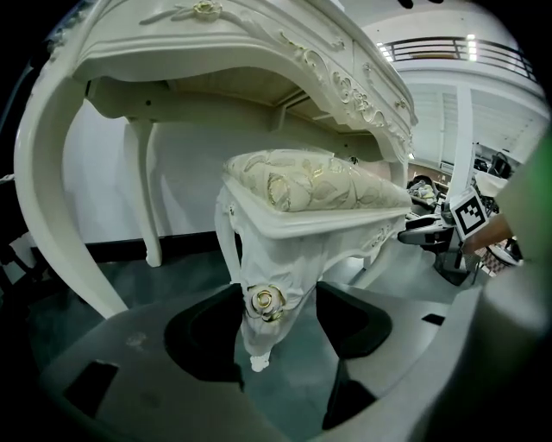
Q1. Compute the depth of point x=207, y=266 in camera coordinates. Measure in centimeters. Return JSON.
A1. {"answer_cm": 50.1}

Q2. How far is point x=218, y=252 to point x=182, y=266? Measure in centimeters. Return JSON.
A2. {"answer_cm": 17.6}

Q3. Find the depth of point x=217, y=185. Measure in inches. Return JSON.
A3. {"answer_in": 19.4}

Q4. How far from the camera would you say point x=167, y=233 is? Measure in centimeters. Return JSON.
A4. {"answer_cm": 46.0}

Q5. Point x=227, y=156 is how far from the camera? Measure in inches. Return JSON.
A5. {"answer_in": 18.1}

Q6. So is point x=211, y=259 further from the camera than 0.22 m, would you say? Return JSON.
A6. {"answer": true}

